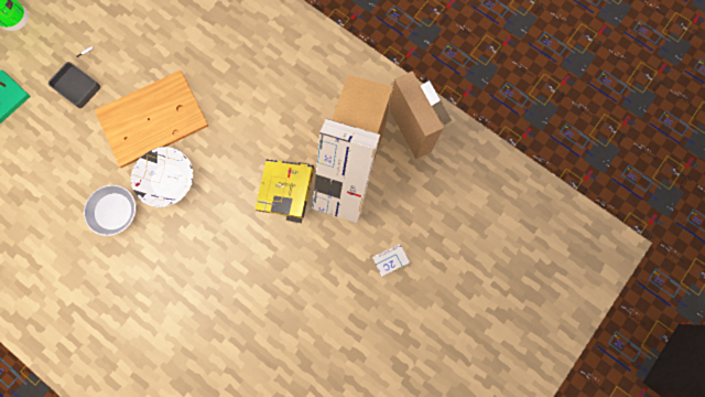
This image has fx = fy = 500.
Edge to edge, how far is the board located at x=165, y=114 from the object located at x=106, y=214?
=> roughly 0.041 m
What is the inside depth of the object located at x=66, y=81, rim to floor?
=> roughly 0.016 m
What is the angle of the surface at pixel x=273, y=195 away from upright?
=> roughly 80 degrees
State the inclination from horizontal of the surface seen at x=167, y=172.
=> roughly 0 degrees
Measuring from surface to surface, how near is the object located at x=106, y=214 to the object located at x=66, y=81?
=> roughly 0.190 m
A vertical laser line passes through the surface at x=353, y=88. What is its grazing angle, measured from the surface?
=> roughly 90 degrees
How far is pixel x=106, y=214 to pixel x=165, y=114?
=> roughly 0.237 m
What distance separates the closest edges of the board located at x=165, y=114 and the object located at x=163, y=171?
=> roughly 0.020 m
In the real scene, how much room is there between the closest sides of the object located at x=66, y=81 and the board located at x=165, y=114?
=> roughly 0.030 m
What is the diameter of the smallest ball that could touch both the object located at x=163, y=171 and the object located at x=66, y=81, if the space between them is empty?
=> roughly 0.190 m
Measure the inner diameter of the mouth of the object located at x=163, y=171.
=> roughly 0.121 m
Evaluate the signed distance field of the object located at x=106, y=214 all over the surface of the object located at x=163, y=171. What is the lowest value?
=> roughly 0.018 m
